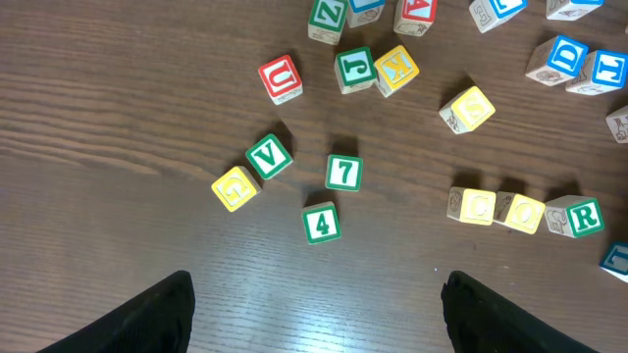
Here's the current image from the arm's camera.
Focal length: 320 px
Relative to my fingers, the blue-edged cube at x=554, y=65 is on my right.
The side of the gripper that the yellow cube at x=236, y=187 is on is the left.
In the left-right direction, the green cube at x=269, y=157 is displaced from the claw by 41 mm left.
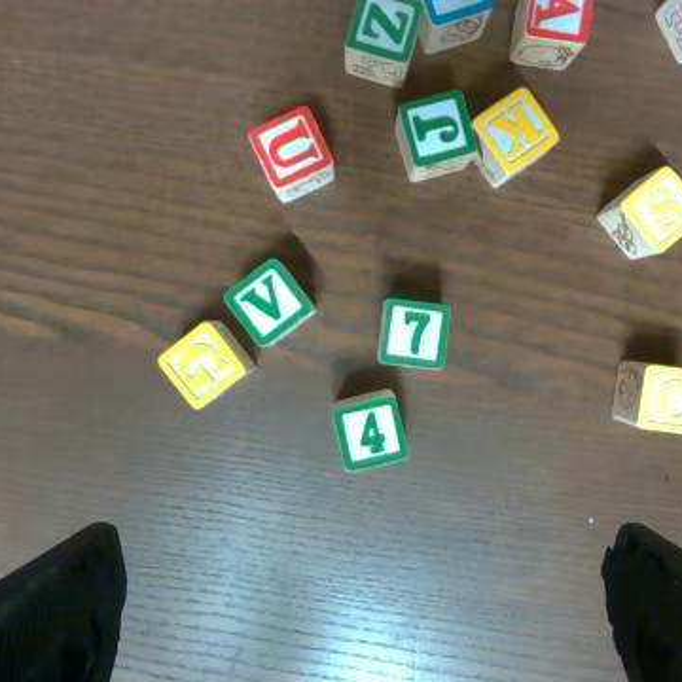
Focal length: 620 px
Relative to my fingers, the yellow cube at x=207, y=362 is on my left.
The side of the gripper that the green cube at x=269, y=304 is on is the left.
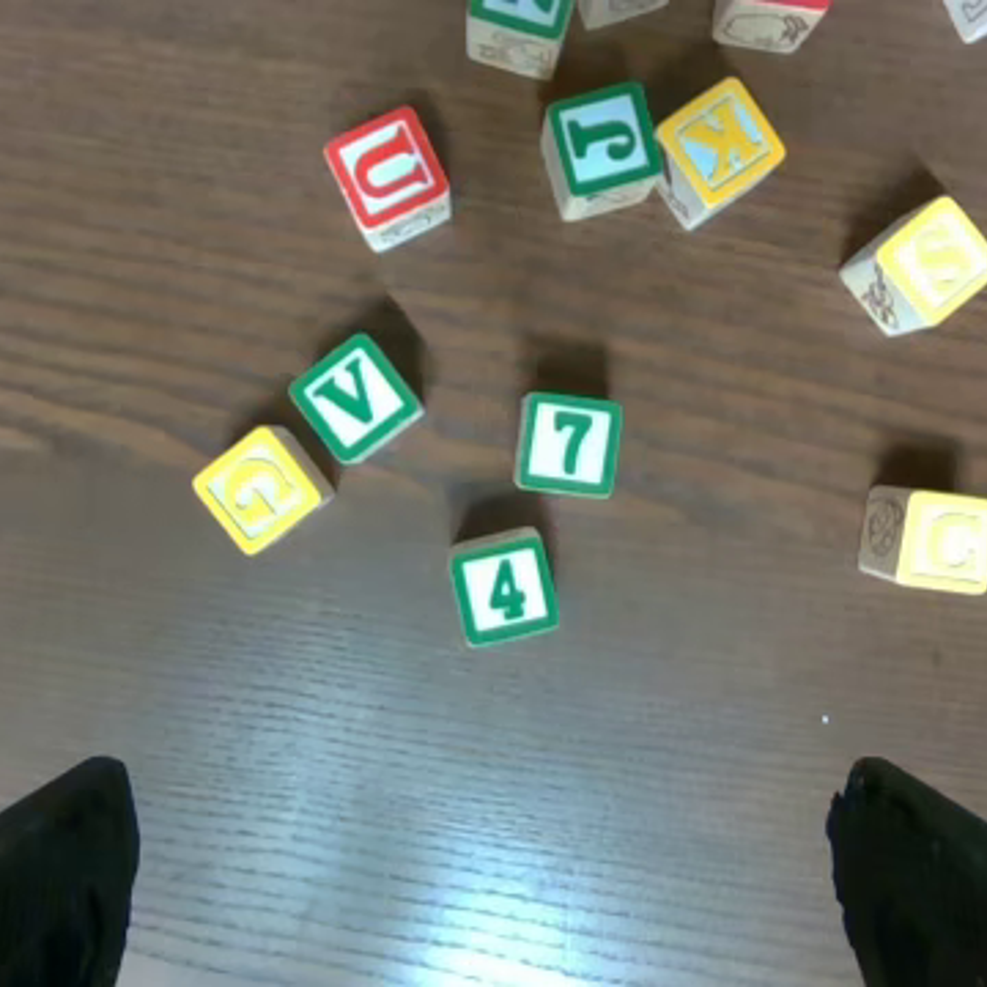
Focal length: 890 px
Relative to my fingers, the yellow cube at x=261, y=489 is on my left.
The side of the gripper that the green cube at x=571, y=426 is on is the right.
